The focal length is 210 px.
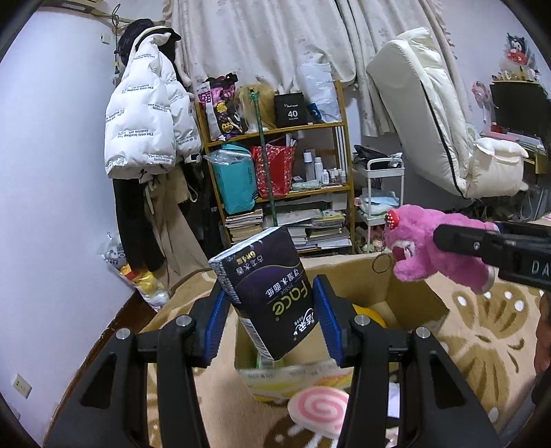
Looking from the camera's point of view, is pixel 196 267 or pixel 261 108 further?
pixel 196 267

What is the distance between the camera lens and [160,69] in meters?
0.666

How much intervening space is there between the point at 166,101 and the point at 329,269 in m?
0.847

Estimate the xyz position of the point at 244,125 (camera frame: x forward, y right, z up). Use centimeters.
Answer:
(98.1, -14.2, 49.9)

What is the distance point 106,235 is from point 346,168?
1.302 m

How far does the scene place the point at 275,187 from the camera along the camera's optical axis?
1.020m

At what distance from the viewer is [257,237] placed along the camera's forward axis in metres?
0.108

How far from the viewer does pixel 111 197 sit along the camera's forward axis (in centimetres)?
90.0

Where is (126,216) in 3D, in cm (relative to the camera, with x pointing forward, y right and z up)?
(78.8, -65.2, 3.8)

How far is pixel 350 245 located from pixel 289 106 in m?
0.800

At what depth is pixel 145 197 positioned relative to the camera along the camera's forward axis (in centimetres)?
83.8

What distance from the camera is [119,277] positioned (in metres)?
0.923

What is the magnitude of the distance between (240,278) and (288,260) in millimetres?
28

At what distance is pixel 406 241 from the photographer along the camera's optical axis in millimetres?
152

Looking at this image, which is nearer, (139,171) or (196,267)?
(139,171)

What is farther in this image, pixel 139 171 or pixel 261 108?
pixel 261 108

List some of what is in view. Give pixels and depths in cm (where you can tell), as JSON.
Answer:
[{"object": "white cart", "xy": [381, 192], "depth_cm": 102.4}, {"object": "black facial tissue pack", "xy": [264, 289], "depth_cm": 9.9}, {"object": "pink swirl plush", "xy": [318, 408]}, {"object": "open cardboard box", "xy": [410, 292], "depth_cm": 25.3}, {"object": "patterned beige rug", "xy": [481, 345]}, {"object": "cluttered wooden shelf", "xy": [340, 186], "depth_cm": 103.0}]

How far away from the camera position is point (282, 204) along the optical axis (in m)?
1.114
